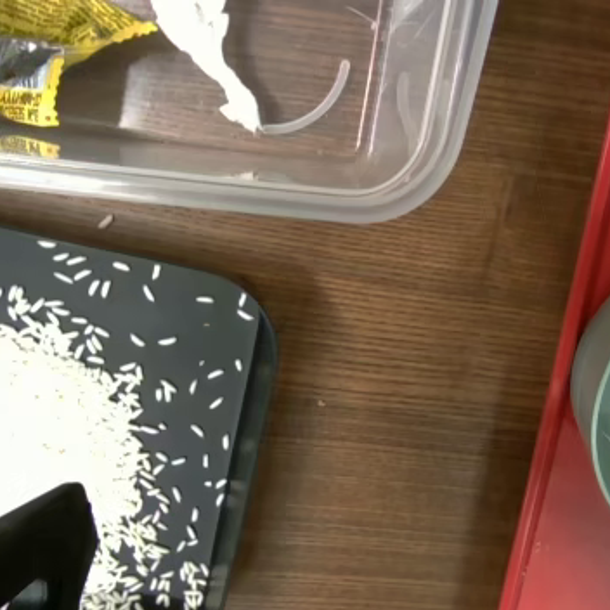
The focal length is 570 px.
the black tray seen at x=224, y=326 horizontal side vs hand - Left
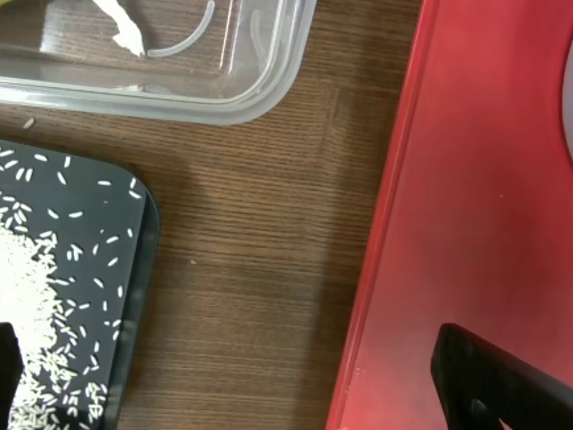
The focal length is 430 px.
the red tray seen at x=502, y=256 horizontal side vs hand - Right
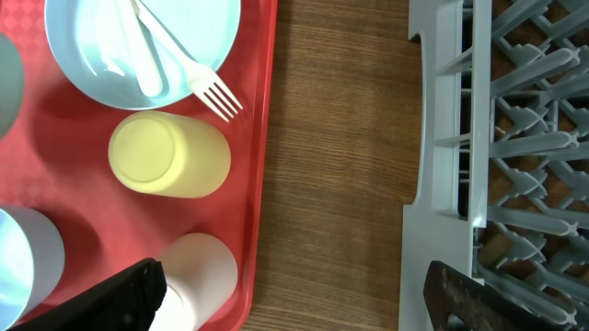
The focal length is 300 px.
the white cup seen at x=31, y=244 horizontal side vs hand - Left
